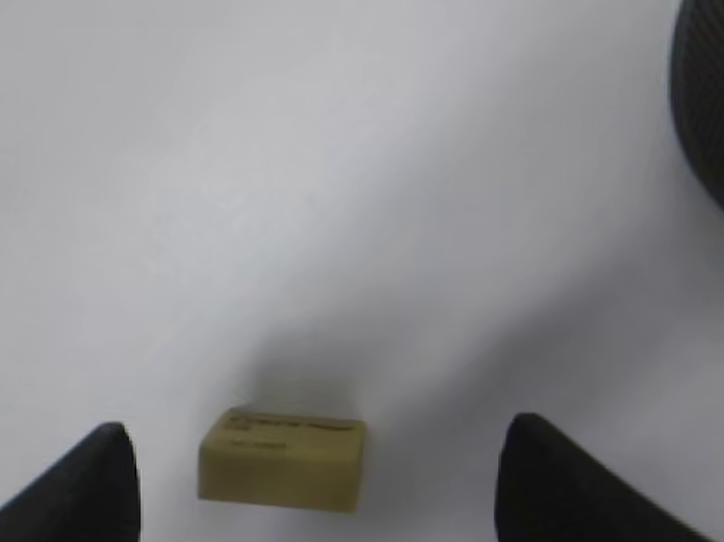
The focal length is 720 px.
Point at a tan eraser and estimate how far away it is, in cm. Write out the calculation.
Location: (263, 460)
Opposite edges: (199, 452), (361, 467)
Size in the image = sqrt((361 - 199)**2 + (467 - 452)**2) = 163 px
Actual size ~ 3.2 cm
Distance from the camera = focal length * actual size / size in the image = 720 * 3.2 / 163 = 14.1 cm
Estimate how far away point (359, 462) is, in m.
0.15
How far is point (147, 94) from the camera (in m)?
0.15
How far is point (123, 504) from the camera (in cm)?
11.3
